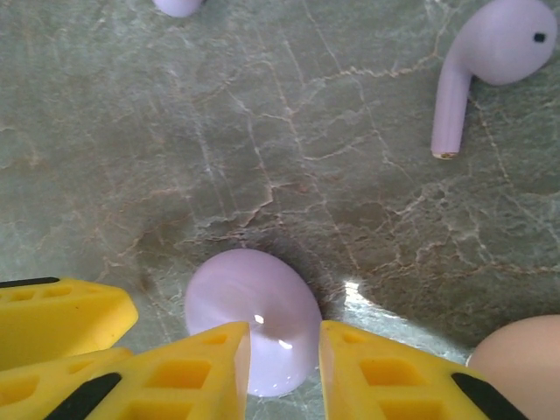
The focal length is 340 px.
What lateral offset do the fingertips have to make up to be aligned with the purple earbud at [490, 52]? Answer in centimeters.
It's 3.8cm to the right.

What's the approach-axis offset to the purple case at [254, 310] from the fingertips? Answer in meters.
Approx. 0.008m.

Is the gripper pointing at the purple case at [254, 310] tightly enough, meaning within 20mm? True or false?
True.

